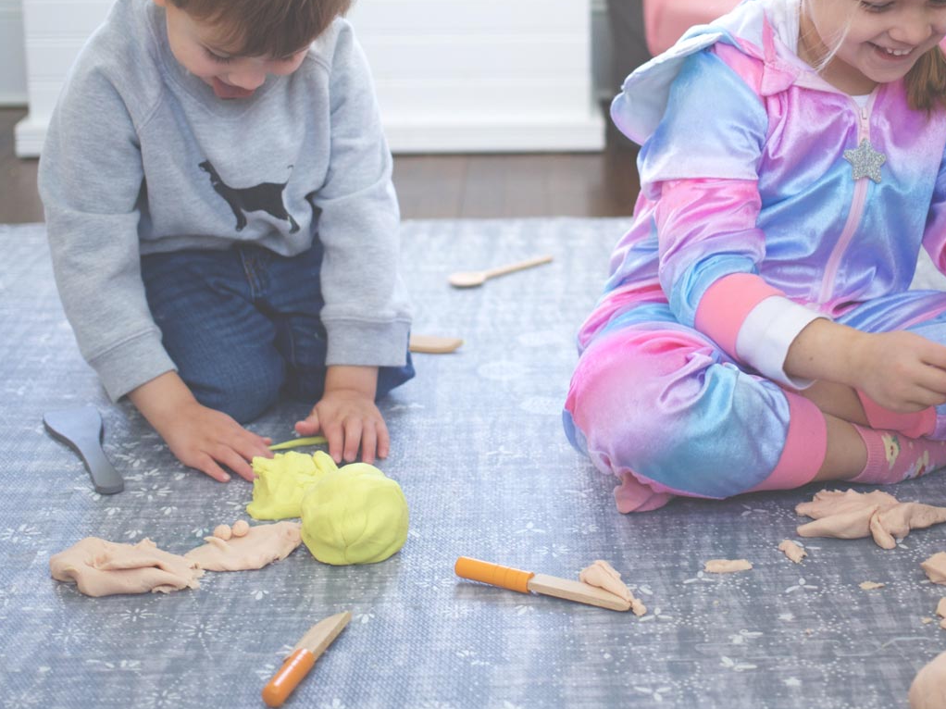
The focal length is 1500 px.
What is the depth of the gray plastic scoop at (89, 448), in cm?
116.3
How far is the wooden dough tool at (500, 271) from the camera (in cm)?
158.5
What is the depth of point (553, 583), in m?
0.939
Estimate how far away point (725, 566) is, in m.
0.967
